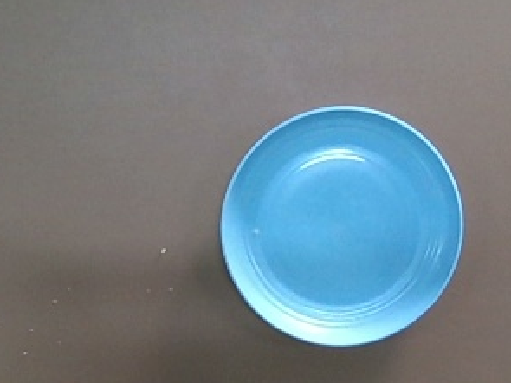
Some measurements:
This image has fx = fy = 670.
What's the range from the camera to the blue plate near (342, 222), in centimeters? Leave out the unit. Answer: 56.7
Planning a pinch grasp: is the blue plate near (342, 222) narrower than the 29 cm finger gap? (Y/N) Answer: Y
